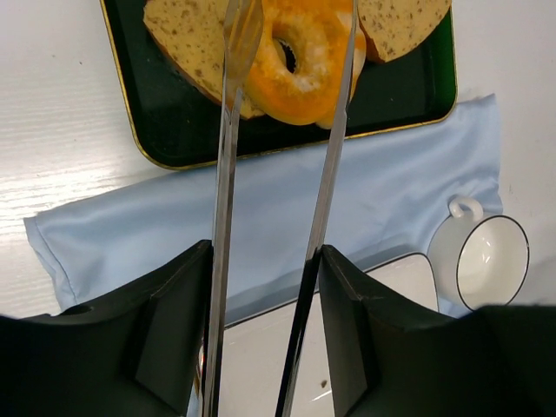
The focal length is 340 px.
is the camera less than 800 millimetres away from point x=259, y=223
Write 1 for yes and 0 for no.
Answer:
1
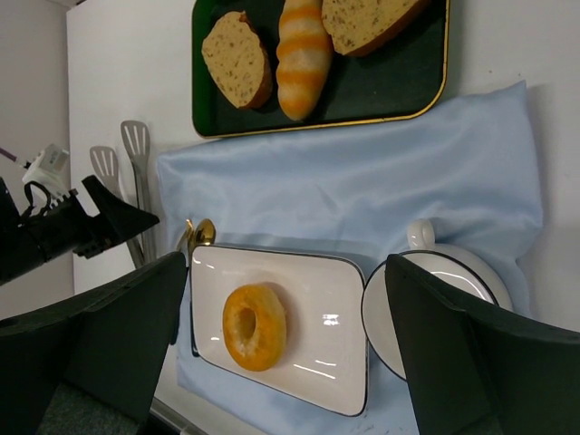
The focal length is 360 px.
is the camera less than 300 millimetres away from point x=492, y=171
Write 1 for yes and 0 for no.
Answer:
1
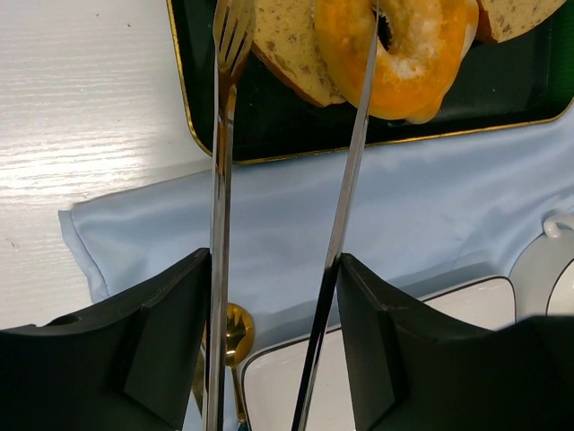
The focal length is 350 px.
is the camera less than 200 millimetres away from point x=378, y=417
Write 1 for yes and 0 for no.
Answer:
1
